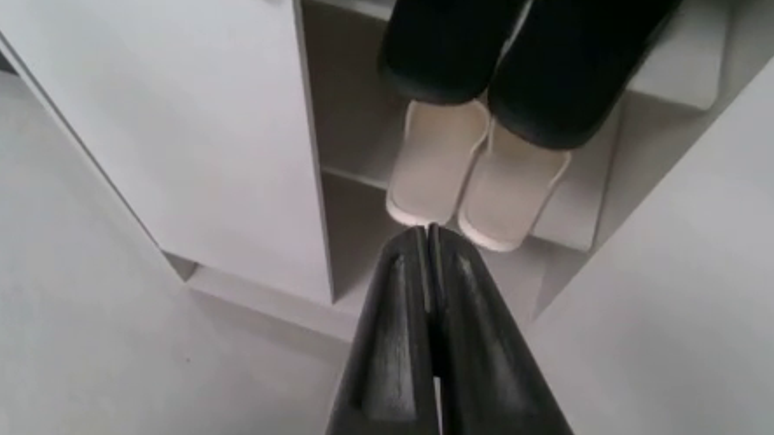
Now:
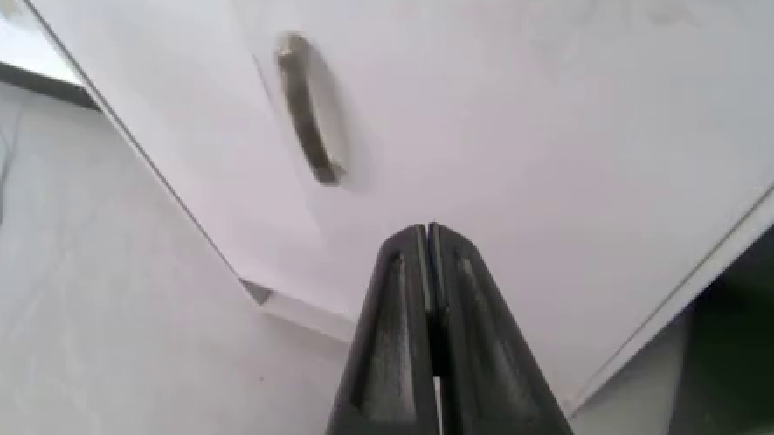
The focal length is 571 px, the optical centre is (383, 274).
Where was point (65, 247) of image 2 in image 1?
out of view
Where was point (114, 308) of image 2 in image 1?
[13, 288]
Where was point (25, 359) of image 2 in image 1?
out of view
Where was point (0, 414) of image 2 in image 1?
out of view
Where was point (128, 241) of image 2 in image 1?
[28, 214]
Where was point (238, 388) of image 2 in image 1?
[161, 372]
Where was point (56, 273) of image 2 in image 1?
out of view
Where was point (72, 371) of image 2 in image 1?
out of view
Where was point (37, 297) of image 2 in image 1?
out of view
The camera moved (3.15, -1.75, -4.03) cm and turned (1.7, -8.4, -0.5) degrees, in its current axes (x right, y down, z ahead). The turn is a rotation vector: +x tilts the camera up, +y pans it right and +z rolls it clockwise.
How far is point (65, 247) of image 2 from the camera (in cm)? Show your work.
Match in image 1: out of view, so can't triangulate
Depth by eye: about 115.7 cm
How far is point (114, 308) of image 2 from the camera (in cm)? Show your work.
Match in image 1: (13, 288)
Lens distortion: small
With the camera's turn undone = (13, 288) rotated by (-1.7, 8.4, 0.5) degrees = (122, 301)
Shift in x = 122 - 114 = 8 px, too small to triangulate
Depth by eye: about 108.5 cm
